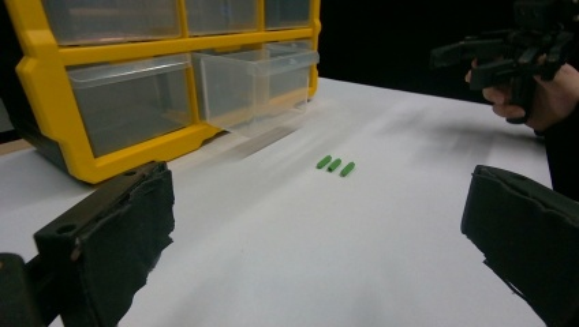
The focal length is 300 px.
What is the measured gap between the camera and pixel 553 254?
64 mm

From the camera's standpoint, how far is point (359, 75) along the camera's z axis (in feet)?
2.330

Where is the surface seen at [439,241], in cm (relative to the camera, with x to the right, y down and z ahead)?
(11.4, 5.9, 22.4)

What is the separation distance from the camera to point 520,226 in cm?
7.1

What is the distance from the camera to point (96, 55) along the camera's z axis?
0.241m

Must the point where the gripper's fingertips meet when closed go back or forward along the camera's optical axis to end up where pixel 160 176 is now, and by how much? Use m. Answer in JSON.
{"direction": "back", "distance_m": 0.029}

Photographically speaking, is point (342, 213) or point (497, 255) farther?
point (342, 213)

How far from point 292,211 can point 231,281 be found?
82 millimetres

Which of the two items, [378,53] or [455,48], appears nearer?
[455,48]

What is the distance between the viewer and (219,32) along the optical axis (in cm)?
34.4

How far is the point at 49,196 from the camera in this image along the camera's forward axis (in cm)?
25.7

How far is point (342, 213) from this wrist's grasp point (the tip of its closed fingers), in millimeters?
146

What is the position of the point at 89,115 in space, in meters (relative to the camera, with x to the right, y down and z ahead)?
(-0.174, -0.043, 0.257)

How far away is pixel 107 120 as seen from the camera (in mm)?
270

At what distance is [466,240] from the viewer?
0.741 ft

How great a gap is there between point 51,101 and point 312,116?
32.3 centimetres

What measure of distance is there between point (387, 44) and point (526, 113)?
355 mm

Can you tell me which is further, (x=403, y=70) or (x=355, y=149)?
(x=403, y=70)

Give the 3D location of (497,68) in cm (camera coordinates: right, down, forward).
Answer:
(21.5, -9.8, 30.3)

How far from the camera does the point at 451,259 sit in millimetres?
209

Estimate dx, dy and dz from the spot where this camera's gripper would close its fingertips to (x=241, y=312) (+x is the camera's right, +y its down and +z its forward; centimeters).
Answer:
(-3.7, 7.7, 5.4)

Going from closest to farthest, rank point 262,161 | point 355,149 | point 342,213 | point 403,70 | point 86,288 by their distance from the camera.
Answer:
1. point 86,288
2. point 342,213
3. point 262,161
4. point 355,149
5. point 403,70

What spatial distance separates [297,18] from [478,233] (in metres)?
0.441

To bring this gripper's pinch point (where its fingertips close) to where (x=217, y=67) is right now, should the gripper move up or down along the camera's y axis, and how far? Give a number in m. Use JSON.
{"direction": "up", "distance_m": 0.107}

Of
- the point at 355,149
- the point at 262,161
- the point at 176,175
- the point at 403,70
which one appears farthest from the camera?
the point at 403,70

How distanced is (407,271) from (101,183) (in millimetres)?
271

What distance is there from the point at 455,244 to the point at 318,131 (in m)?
0.233
